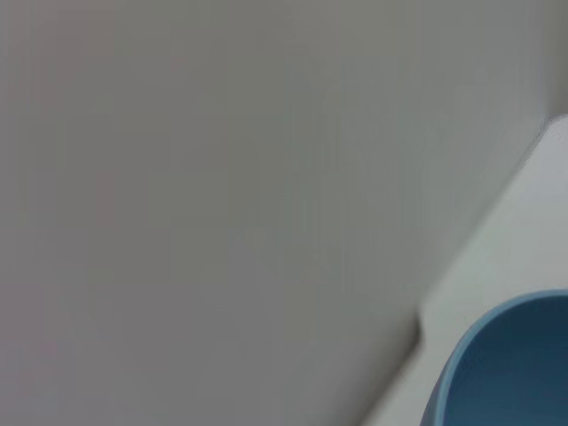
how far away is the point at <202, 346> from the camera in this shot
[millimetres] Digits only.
320
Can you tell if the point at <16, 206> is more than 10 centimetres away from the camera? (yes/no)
yes
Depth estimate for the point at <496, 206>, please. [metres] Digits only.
0.577
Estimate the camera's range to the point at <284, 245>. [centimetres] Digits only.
36.2
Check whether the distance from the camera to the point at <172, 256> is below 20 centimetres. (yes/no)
no
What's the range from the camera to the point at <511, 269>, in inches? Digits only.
19.2
